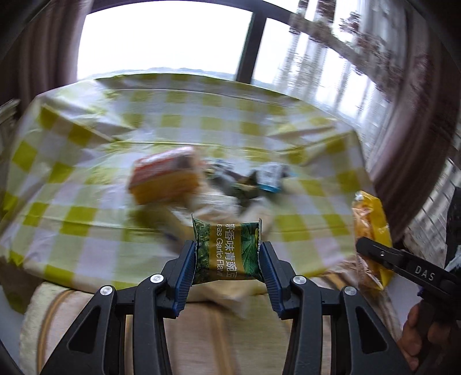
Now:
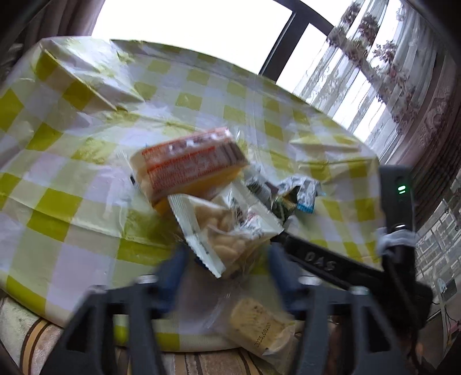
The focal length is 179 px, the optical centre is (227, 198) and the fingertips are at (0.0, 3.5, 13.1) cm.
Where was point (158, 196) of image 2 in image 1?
[148, 198]
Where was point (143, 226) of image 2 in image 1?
[139, 219]
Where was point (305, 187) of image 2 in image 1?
[272, 171]
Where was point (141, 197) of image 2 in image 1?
[137, 200]
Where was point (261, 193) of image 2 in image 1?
[223, 184]
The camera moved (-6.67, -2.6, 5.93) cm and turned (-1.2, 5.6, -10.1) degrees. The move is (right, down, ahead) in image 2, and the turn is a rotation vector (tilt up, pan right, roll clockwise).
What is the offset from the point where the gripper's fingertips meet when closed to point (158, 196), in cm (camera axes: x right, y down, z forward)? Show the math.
Match in image 1: (148, 198)
Lens distortion: too large to triangulate
Depth by eye ≈ 13.8 cm
Right of the camera ≈ -5.7 cm
Down from the camera ≈ -0.2 cm
From the fingertips = (right, down, depth) - fingertips = (-5.7, -0.2, 13.8) - (0.0, 3.5, 13.1) = (-5.7, -3.7, 0.7) cm
Between the fingers? no
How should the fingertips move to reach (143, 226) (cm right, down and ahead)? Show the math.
Match in image 1: (139, 219)
Lens distortion: too large to triangulate
Depth by eye ≈ 15.5 cm
Right of the camera ≈ -8.0 cm
Down from the camera ≈ 2.6 cm
From the fingertips = (right, down, depth) - fingertips = (-8.0, 2.6, 15.5) - (0.0, 3.5, 13.1) = (-8.0, -0.9, 2.4) cm
Between the fingers? no
